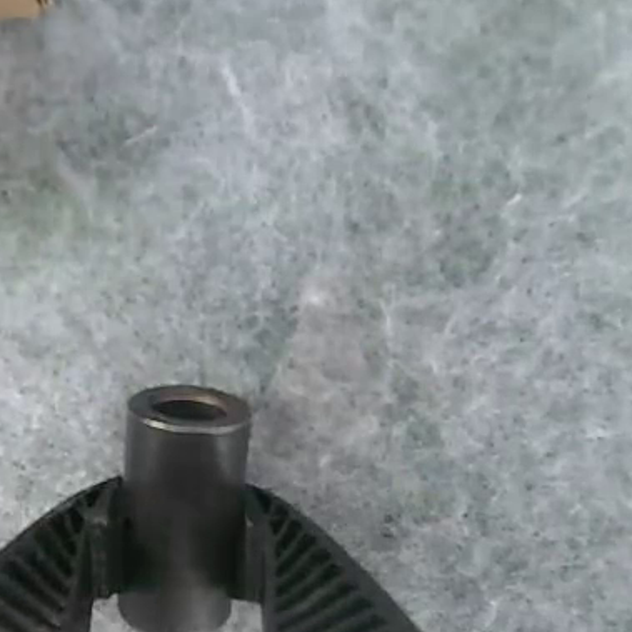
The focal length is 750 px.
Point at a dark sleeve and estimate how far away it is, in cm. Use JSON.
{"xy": [187, 461], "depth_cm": 10.7}
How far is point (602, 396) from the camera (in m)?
0.129
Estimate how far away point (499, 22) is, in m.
0.121
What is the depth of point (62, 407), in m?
0.129
